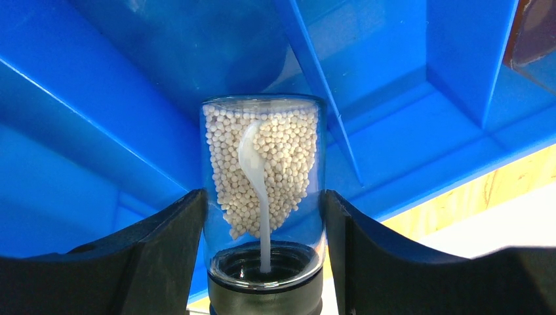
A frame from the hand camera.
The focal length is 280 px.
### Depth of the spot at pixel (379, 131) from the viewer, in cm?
19.9 cm

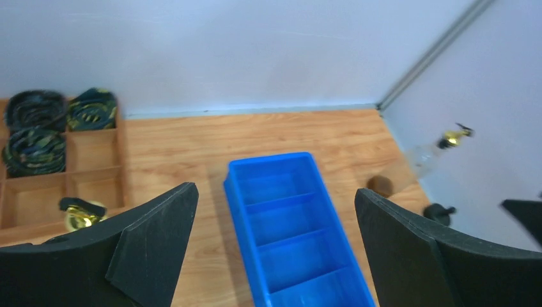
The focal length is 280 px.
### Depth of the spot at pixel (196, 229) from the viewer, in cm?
54.6 cm

